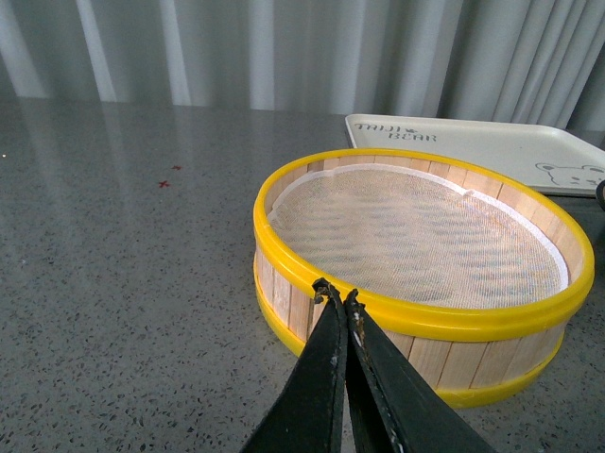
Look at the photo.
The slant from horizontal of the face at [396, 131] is 3 degrees.
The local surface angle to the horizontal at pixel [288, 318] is 89 degrees.
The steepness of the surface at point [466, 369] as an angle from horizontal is 89 degrees.
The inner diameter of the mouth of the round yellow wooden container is 8.2in.
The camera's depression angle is 31 degrees.
